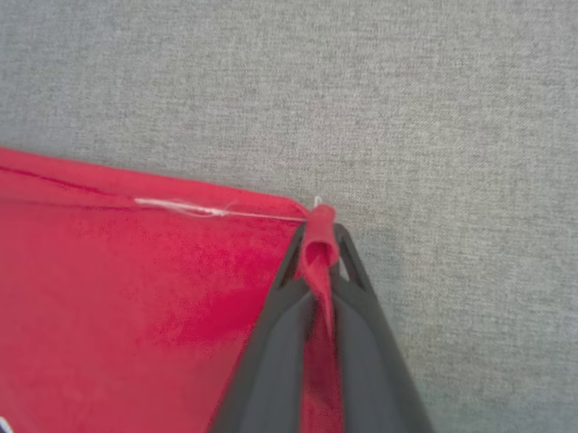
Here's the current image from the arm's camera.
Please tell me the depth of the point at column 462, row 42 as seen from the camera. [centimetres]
13.4 centimetres
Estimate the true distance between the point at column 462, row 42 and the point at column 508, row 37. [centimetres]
1.8 centimetres
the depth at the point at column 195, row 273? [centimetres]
14.4 centimetres
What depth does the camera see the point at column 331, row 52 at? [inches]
5.6 inches
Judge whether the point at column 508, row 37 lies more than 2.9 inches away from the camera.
yep
